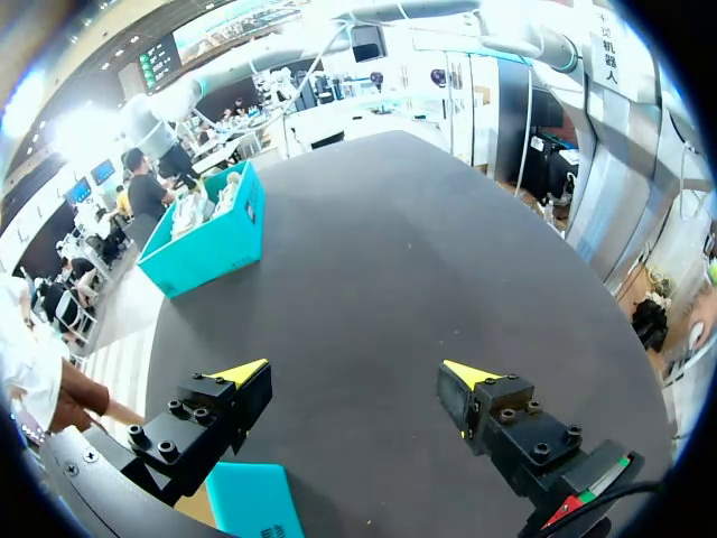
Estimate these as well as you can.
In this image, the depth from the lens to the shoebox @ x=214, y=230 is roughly 40.8 centimeters.
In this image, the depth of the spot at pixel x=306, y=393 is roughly 29.2 centimeters.
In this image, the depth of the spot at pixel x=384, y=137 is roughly 91.0 centimeters.
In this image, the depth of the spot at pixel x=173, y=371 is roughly 33.9 centimeters.
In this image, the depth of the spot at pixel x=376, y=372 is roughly 29.8 centimeters.
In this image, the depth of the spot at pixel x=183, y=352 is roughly 36.7 centimeters.
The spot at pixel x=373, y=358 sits 31.2 centimeters from the camera.
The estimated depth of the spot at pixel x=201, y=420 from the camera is 5.2 centimeters.
